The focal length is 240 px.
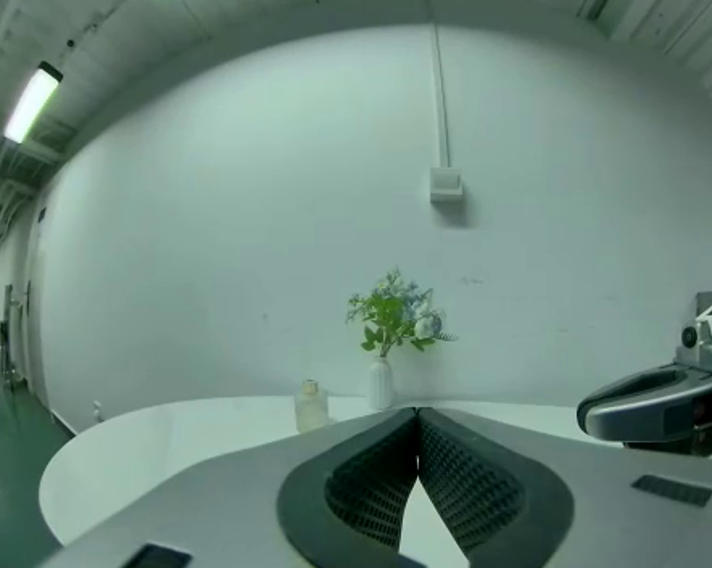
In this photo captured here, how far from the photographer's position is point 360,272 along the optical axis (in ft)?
2.268

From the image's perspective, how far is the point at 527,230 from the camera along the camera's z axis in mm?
578

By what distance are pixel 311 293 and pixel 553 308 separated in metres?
0.705

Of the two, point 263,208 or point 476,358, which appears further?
point 263,208

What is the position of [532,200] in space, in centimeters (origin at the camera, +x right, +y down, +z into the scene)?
(51.1, -26.1, 58.1)

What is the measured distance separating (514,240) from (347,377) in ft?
2.037

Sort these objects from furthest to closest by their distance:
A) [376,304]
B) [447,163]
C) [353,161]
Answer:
[353,161] → [447,163] → [376,304]

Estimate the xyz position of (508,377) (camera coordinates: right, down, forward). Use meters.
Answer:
(0.408, 0.262, 0.553)

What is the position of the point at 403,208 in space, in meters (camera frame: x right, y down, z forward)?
(0.131, -0.220, 0.678)

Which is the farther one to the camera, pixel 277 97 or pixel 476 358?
pixel 277 97

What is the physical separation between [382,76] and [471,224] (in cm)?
66.4

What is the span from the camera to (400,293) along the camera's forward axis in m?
0.502

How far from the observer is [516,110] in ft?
2.023

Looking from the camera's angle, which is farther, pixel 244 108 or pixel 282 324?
pixel 244 108

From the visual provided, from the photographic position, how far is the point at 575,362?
0.499 metres

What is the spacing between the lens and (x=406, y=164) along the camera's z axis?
689mm

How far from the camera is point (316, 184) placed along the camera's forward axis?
75.9 centimetres

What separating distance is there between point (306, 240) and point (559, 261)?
75.9cm

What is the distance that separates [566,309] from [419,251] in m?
0.466

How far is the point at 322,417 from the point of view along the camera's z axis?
0.477 m

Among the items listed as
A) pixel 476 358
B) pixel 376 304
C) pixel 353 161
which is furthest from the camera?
pixel 353 161

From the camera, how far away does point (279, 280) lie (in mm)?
758

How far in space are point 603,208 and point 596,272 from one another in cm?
22.9
